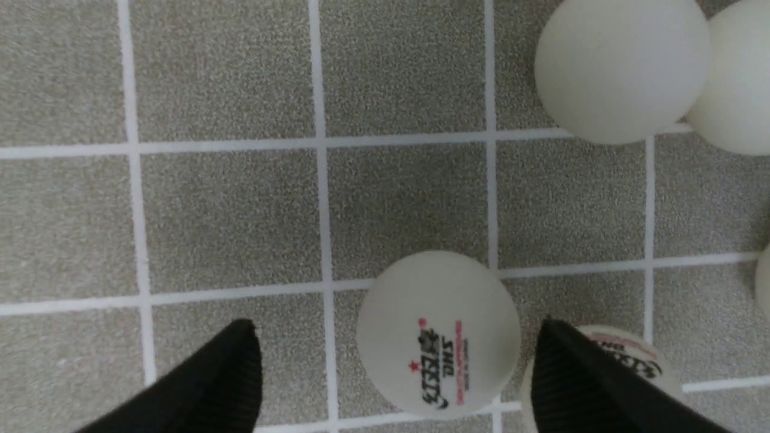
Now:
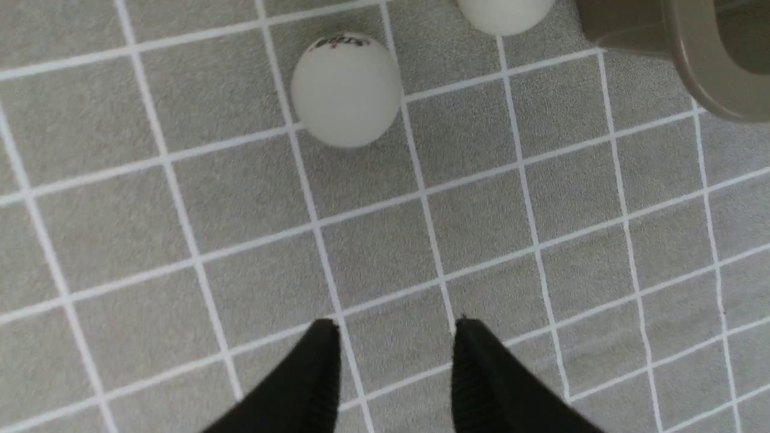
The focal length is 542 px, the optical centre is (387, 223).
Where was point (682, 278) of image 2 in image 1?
out of view
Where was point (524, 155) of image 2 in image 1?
out of view
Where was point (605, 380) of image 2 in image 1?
out of view
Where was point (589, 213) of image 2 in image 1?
out of view
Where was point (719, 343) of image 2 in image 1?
out of view
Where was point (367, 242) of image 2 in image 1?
out of view
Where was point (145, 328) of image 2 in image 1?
out of view
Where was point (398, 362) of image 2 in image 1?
out of view
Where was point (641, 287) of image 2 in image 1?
out of view
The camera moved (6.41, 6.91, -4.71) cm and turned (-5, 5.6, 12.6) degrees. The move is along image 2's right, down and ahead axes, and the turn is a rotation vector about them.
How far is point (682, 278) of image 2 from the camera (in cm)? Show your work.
Same point in image 1: out of view, so can't triangulate
Depth ≈ 27.3 cm
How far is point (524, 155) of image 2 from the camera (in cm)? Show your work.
Same point in image 1: out of view, so can't triangulate
Depth ≈ 24.2 cm
